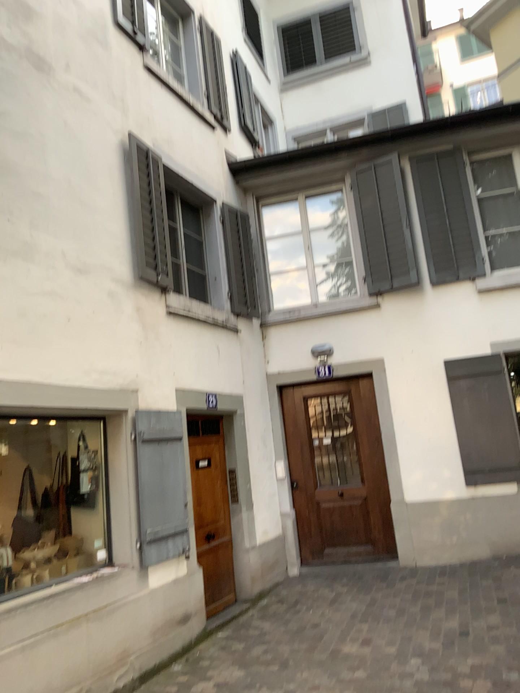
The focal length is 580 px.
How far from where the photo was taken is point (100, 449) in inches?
183

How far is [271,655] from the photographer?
14.1 feet

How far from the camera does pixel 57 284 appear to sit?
4.16m

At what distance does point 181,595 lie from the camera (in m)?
4.85

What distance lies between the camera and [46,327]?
3.98 m

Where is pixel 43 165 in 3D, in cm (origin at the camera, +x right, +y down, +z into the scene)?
(-160, -132, 425)

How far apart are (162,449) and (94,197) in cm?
215

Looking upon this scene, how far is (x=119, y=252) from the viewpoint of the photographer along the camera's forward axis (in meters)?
4.92

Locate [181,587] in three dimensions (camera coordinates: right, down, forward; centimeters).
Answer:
(-67, 204, 486)

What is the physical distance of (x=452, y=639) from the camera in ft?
13.5

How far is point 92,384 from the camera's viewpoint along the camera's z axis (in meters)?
4.29

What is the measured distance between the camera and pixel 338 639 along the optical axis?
445cm

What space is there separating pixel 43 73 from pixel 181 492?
350cm

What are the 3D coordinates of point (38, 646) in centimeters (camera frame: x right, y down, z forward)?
(-133, 181, 345)

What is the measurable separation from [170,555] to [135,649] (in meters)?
0.75
